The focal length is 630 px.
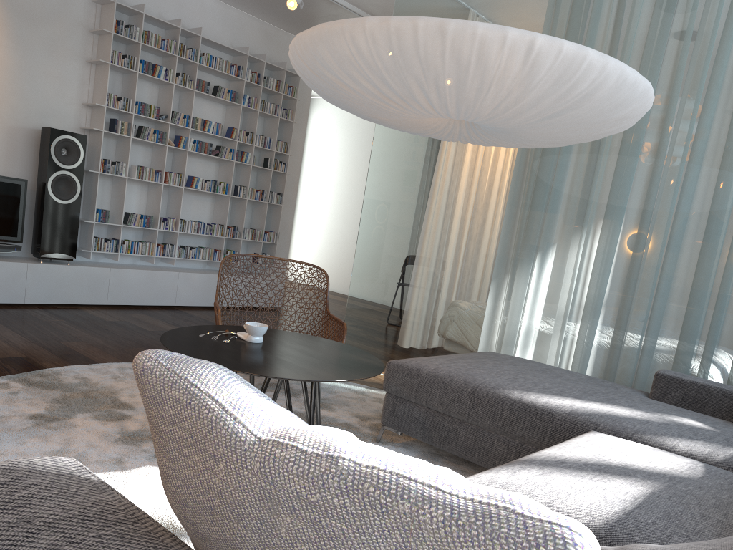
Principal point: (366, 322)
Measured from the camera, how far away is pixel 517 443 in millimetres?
2510

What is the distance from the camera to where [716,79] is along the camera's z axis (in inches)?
121

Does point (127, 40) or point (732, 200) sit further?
point (127, 40)

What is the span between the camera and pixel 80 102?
5.05m

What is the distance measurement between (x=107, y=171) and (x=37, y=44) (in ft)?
3.31

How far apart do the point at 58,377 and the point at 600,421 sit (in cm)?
254

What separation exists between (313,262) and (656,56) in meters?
6.67

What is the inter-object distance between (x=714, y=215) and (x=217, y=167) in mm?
4488

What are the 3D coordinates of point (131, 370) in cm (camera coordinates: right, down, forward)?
(-129, 26, 348)

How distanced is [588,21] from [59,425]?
10.9ft

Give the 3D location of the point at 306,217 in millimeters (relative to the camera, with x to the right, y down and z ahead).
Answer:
(-916, -1593, 9583)

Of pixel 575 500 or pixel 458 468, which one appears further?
pixel 458 468

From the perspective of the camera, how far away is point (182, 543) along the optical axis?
0.63m

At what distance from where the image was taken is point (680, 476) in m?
1.77

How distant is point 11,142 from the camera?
15.6ft

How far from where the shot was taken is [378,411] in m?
3.47

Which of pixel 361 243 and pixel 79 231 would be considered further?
pixel 79 231

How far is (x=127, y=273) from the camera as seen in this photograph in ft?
17.3

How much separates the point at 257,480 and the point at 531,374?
256 cm

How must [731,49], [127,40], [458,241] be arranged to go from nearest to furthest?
[731,49], [458,241], [127,40]

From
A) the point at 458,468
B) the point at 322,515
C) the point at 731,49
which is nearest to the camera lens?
the point at 322,515

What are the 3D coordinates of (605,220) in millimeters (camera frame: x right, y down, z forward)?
(1288, -552, 3415)

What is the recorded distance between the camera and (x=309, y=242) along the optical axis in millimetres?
9534
